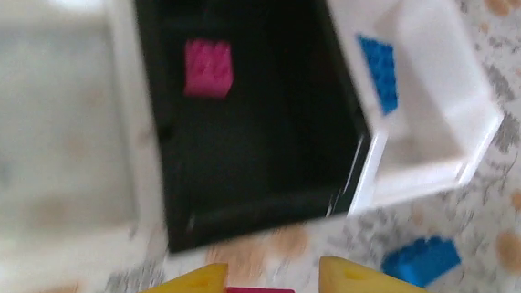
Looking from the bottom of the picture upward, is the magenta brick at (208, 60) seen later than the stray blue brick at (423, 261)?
yes
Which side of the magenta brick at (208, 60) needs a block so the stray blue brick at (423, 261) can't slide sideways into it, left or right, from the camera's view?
right
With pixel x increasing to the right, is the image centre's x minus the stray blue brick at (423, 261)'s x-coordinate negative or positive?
negative
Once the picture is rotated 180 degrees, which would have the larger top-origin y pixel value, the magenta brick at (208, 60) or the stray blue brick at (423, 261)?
the magenta brick
